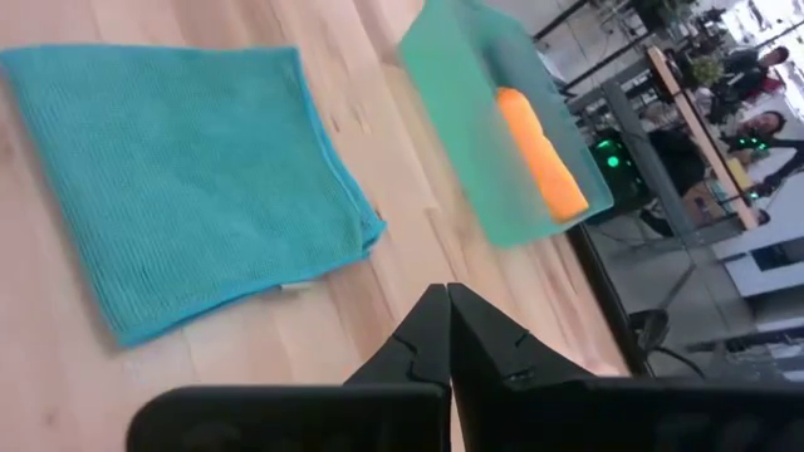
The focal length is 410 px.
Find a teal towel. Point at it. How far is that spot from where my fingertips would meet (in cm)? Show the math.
Where the fingertips would meet: at (443, 297), depth: about 10.9 cm
Teal towel: at (216, 209), depth: about 21.8 cm
Ahead = object depth - fingertip depth = 21.8 - 10.9 = 10.9 cm
Right of the fingertips: about -11.1 cm
Down from the fingertips: about -2.9 cm
Total distance = sqrt(ahead^2 + right^2 + down^2) = sqrt(10.9^2 + (-11.1)^2 + (-2.9)^2) = 15.8 cm
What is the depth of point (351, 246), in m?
0.255
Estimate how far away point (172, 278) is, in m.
0.190
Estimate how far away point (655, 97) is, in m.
2.472
